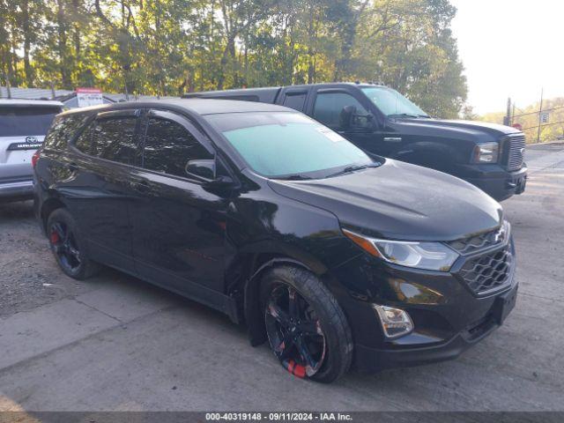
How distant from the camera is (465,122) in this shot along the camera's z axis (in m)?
7.08

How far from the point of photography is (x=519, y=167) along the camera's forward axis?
22.4 feet

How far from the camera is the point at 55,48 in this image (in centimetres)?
2356

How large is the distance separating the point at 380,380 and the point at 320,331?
566mm

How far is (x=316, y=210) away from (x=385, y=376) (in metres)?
1.21

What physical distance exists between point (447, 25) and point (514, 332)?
48532 millimetres

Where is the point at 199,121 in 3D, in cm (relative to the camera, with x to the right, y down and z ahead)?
(-63, -69, 375)

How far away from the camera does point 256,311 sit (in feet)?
11.2

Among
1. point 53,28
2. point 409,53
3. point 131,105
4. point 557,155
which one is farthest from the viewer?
point 409,53

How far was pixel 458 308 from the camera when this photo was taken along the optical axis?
2766mm

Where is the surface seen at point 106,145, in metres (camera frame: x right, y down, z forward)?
(-1.63, -0.61, 4.54)

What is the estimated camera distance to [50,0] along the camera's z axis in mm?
21953

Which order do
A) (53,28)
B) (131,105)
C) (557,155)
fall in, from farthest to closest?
(53,28)
(557,155)
(131,105)

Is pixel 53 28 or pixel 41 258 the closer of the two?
pixel 41 258

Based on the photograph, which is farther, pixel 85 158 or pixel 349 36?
pixel 349 36

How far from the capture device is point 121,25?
24391 mm

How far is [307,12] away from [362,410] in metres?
29.2

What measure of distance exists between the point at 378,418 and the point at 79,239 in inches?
134

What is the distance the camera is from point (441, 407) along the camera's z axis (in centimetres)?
286

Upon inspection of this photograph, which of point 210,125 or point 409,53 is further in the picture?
point 409,53

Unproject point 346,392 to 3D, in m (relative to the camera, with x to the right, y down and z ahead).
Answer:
(0.40, 1.11, 3.01)

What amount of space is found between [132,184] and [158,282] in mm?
848

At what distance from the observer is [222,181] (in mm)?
3428
